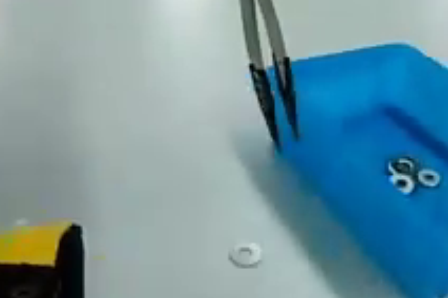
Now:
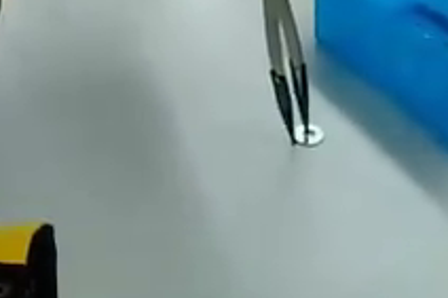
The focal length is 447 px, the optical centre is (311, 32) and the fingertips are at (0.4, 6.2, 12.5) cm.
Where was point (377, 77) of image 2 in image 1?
[328, 198]
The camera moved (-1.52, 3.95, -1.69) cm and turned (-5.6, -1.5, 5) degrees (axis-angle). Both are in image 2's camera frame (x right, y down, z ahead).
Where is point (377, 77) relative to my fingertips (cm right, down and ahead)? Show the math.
Same point in image 1: (328, 198)
Lens distortion: too large to triangulate
Depth by eye ≈ 25.9 cm
Right of the camera = (x - centre x) × depth / focal length = (377 - 311) × 25.9 / 447 = 3.8 cm
Down from the camera = (y - centre y) × depth / focal length = (77 - 32) × 25.9 / 447 = 2.6 cm
Offset = (right, down, depth) - fingertips = (3.8, 2.6, 25.9) - (0.4, 6.2, 12.5) = (3.4, -3.6, 13.4) cm
Between the fingers? no
